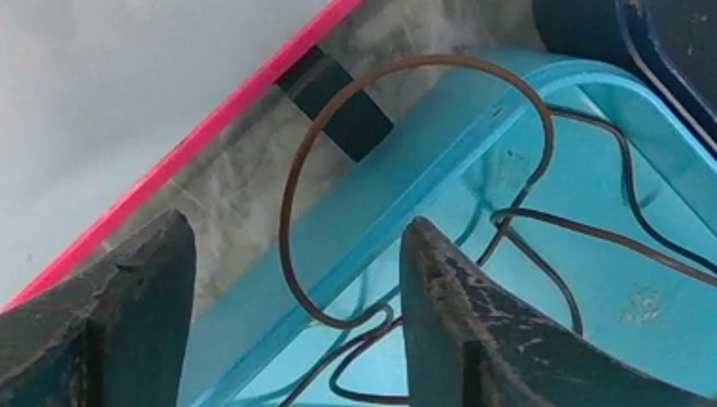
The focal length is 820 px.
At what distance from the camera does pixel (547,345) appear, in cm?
That's 9.0 cm.
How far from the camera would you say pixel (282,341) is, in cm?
Roughly 16.9 cm.
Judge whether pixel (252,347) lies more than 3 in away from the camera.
Yes
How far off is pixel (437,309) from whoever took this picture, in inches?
Roughly 4.1 in from the viewpoint.
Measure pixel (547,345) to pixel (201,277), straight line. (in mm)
That's roughly 144 mm.
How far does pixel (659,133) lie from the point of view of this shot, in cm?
I'd say 18.1 cm.
